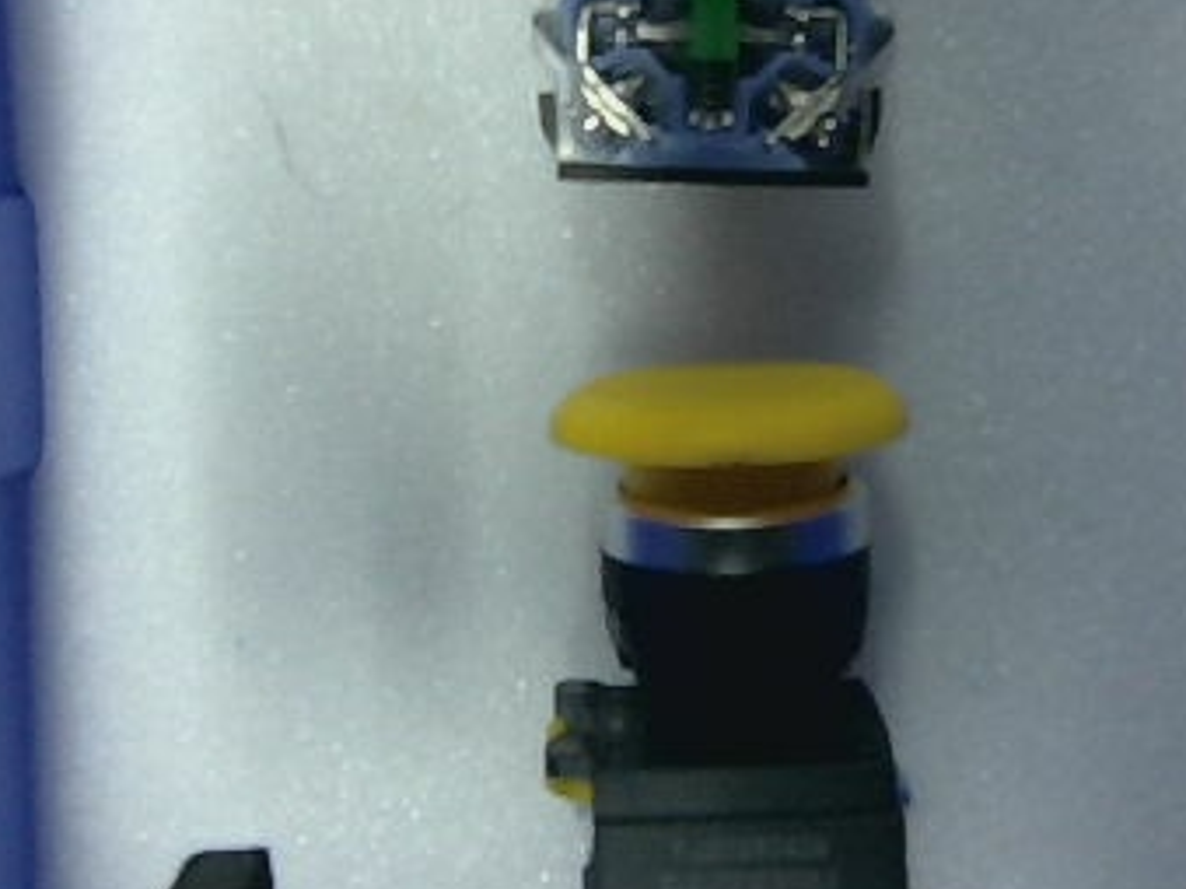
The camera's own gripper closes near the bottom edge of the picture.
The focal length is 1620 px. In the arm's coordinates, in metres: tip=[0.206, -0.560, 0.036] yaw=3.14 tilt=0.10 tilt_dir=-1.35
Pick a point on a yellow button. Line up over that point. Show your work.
Yellow button: at (715, 418)
Where the gripper would land: (782, 853)
Error right in the image ≈ -0.006 m
Error up in the image ≈ 0.044 m
Image right, in the arm's axes = (cos(yaw), sin(yaw)) = (cos(3.14), sin(3.14)) = (-1.000, 0.002)
Image up, in the arm's axes = (-sin(yaw), cos(yaw)) = (-0.002, -1.000)
Move = error right × image right + error up × image up = -0.006 × (-1.000, 0.002) + 0.044 × (-0.002, -1.000) = (0.006, -0.044) m
Target = tip + move = (0.206, -0.560) + (0.006, -0.044) = (0.212, -0.604) m
Length of the move = √(0.006² + (-0.044)²) = 0.044 m
Already lined up (within 0.02 m)? 0.044 ≥ 0.02, so no
